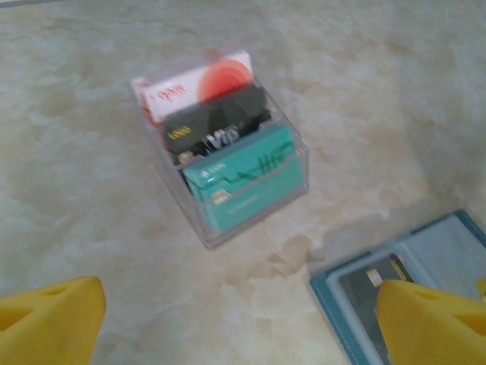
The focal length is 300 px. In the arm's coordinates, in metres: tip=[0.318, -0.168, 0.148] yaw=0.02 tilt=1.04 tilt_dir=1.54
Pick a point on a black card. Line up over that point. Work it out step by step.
Black card: pixel (216, 122)
Going straight down, the gripper lands at: (221, 340)
Offset right in the picture ≈ -0.013 m
Offset up in the picture ≈ 0.146 m
Picture right, in the arm's axes = (cos(yaw), sin(yaw)) = (cos(0.02), sin(0.02)) = (1.000, 0.020)
Picture up, in the arm's axes = (-sin(yaw), cos(yaw)) = (-0.020, 1.000)
Move = offset right × picture right + offset up × picture up = -0.013 × (1.000, 0.020) + 0.146 × (-0.020, 1.000) = (-0.016, 0.146) m
New position = tip + move = (0.318, -0.168) + (-0.016, 0.146) = (0.302, -0.022) m
Distance to move = √((-0.016)² + 0.146²) = 0.147 m
Lined up to begin with (within 0.02 m)? 0.147 ≥ 0.02, so no
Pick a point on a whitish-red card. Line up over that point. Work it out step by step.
Whitish-red card: pixel (200, 85)
Going straight down, the gripper lands at: (221, 340)
Offset right in the picture ≈ -0.028 m
Offset up in the picture ≈ 0.168 m
Picture right, in the arm's axes = (cos(yaw), sin(yaw)) = (cos(0.02), sin(0.02)) = (1.000, 0.020)
Picture up, in the arm's axes = (-sin(yaw), cos(yaw)) = (-0.020, 1.000)
Move = offset right × picture right + offset up × picture up = -0.028 × (1.000, 0.020) + 0.168 × (-0.020, 1.000) = (-0.031, 0.167) m
New position = tip + move = (0.318, -0.168) + (-0.031, 0.167) = (0.287, -0.001) m
Distance to move = √((-0.031)² + 0.167²) = 0.170 m
Lined up to begin with (within 0.02 m)? 0.170 ≥ 0.02, so no
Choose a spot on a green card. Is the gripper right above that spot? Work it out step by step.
Green card: pixel (246, 179)
Going straight down, the gripper lands at: (221, 340)
Offset right in the picture ≈ 0.013 m
Offset up in the picture ≈ 0.108 m
Picture right, in the arm's axes = (cos(yaw), sin(yaw)) = (cos(0.02), sin(0.02)) = (1.000, 0.020)
Picture up, in the arm's axes = (-sin(yaw), cos(yaw)) = (-0.020, 1.000)
Move = offset right × picture right + offset up × picture up = 0.013 × (1.000, 0.020) + 0.108 × (-0.020, 1.000) = (0.011, 0.108) m
New position = tip + move = (0.318, -0.168) + (0.011, 0.108) = (0.329, -0.060) m
Distance to move = √(0.011² + 0.108²) = 0.109 m
Lined up (within 0.02 m)? 0.109 ≥ 0.02, so no
